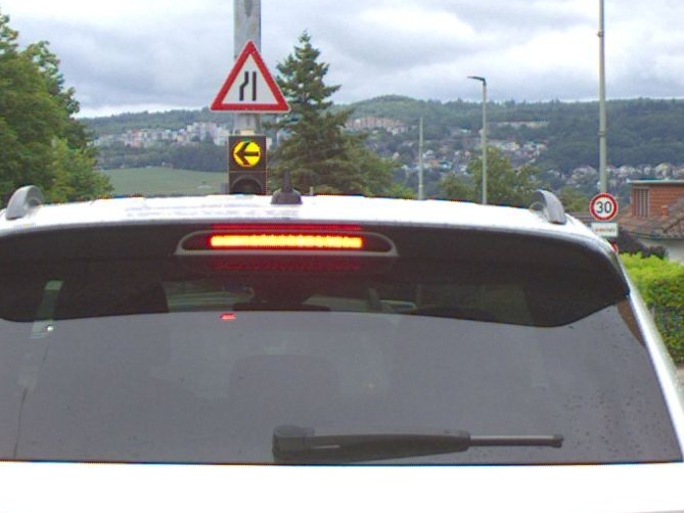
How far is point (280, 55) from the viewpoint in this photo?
35714 millimetres

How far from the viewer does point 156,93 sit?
117ft

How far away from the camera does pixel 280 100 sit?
35717mm

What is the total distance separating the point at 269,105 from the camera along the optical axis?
35683mm

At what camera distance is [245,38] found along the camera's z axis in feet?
117

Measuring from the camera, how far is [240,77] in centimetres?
3557
